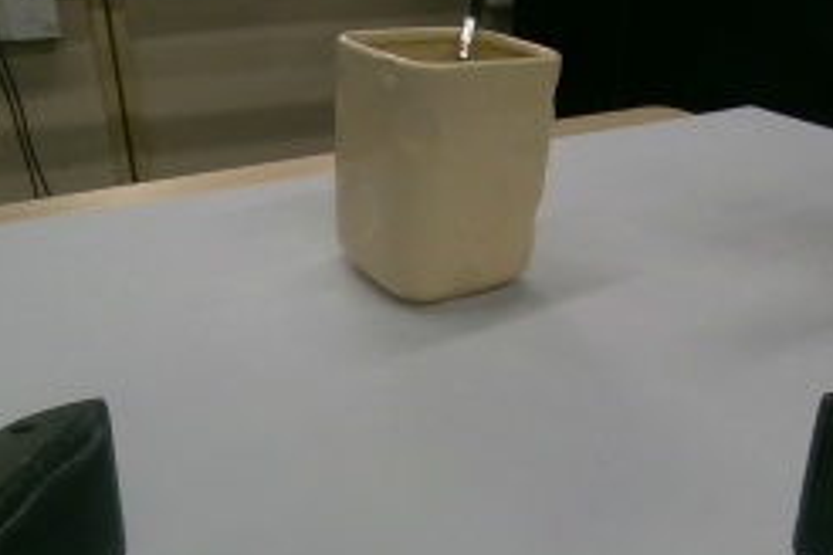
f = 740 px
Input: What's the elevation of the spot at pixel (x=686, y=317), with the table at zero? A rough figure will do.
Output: Its height is 0 centimeters.
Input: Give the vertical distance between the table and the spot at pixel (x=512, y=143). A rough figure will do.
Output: Its height is 8 centimeters.
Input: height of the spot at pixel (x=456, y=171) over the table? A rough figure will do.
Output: Its height is 7 centimeters.
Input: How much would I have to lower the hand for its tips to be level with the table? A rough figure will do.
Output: The tips are 10 centimeters up.
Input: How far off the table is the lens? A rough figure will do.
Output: The camera is at 17 centimeters.
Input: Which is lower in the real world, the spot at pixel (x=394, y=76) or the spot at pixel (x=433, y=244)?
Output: It's the spot at pixel (x=433, y=244).
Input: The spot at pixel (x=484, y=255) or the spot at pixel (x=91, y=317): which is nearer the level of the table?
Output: It's the spot at pixel (x=91, y=317).
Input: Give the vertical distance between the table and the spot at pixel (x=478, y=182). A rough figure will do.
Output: Its height is 6 centimeters.
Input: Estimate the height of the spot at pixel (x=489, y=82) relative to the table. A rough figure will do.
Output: It's 10 centimeters up.
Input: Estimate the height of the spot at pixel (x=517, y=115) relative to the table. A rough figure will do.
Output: Its height is 9 centimeters.
